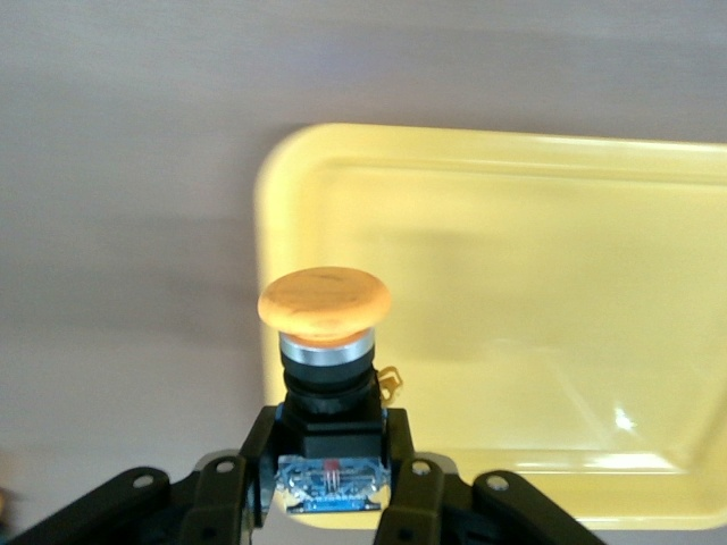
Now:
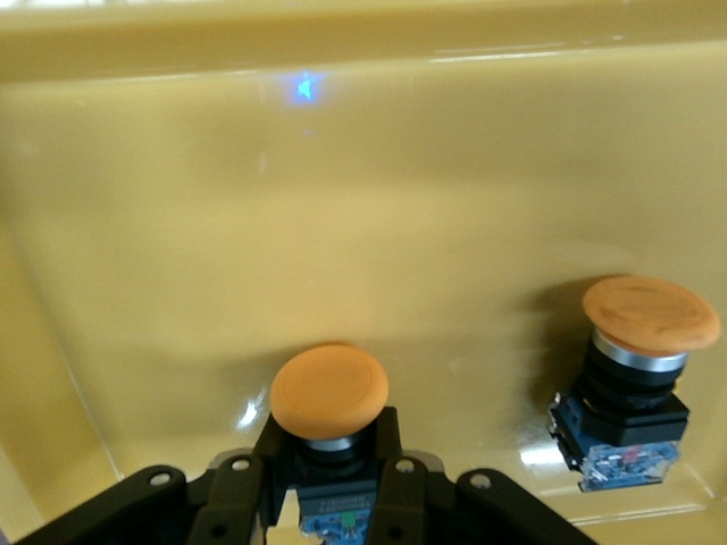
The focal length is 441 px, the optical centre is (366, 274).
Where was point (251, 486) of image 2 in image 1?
on the gripper
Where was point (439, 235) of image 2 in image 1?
[548, 268]
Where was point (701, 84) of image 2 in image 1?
[709, 204]
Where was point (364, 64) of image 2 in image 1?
[531, 174]
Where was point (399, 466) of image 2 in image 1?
on the gripper
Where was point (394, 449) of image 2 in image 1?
on the gripper
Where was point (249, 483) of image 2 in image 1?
on the gripper
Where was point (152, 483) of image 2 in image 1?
on the gripper
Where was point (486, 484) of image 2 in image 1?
on the gripper
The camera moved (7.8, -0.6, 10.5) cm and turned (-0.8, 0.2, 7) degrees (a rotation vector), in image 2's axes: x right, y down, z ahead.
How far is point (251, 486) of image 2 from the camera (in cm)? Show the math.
In image 1: it moves with the camera, so can't triangulate
Depth ≈ 10.9 cm
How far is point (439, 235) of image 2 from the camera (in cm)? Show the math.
In image 1: (548, 268)
Lens distortion: small
With the camera's turn undone = (548, 268) rotated by (0.8, -0.2, -7) degrees = (544, 240)
Shift in x = 544 - 439 = 105 px
Pixels from centre = 544 - 366 = 178 px
Depth = (focal length × move right - pixels from centre × move ahead) / shift = (441 × 7.8 - 178 × 10.5) / 105 = (3439.8 - 1869) / 105 = 1570.8 / 105 = 15.0 cm
